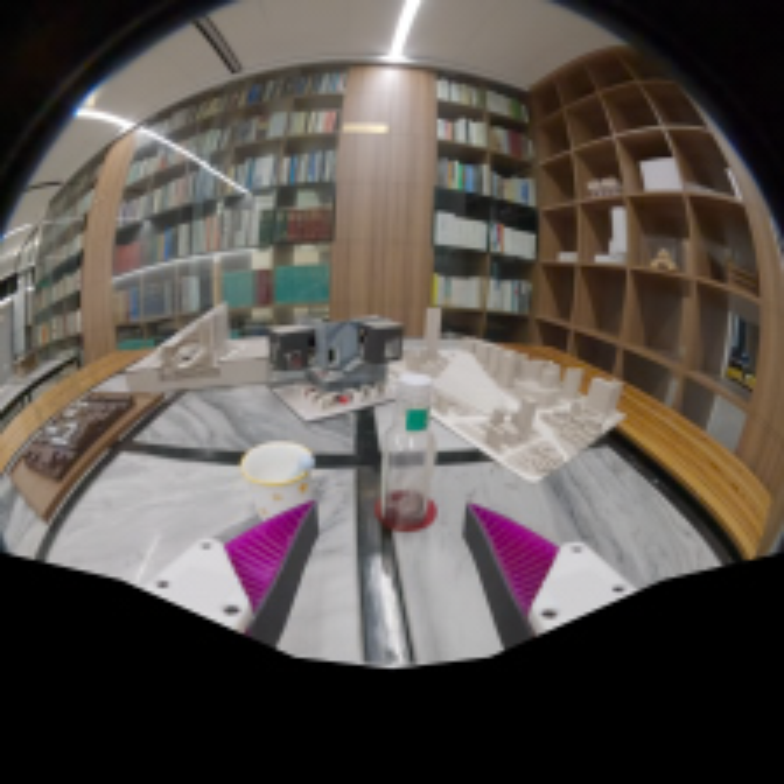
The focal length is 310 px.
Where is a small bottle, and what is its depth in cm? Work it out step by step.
Location: (411, 446)
Endpoints: (383, 453), (432, 453)
Size in the image = 432 - 383 = 49 px
Real size: about 5.7 cm
Depth = focal length * real size / size in the image = 310 * 5.7 / 49 = 36.1 cm
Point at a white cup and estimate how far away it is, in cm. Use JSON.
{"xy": [281, 460], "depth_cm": 41.2}
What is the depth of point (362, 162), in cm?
184.2
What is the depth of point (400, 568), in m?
0.327
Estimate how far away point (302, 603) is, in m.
0.266
